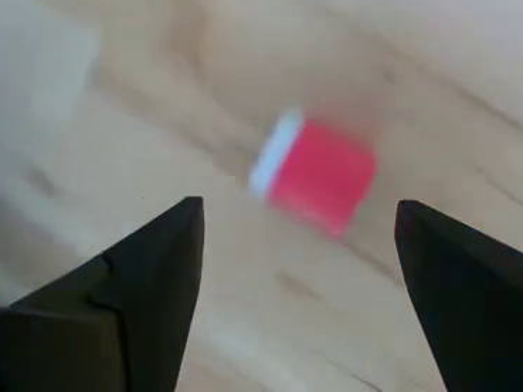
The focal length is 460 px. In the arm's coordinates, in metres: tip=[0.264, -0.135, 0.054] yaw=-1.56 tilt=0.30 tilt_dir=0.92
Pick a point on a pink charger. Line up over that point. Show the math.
Pink charger: pixel (312, 172)
Spot straight below the gripper: (319, 178)
Offset right in the image ≈ -0.003 m
Offset up in the image ≈ 0.002 m
Image right, in the arm's axes = (cos(yaw), sin(yaw)) = (cos(-1.56), sin(-1.56)) = (0.011, -1.000)
Image up, in the arm's axes = (-sin(yaw), cos(yaw)) = (1.000, 0.011)
Move = offset right × image right + offset up × image up = -0.003 × (0.011, -1.000) + 0.002 × (1.000, 0.011) = (0.002, 0.003) m
Target = tip + move = (0.264, -0.135) + (0.002, 0.003) = (0.266, -0.132) m
Distance to move = √(0.002² + 0.003²) = 0.004 m
Lined up before moving (within 0.02 m)? 0.004 < 0.02, so yes
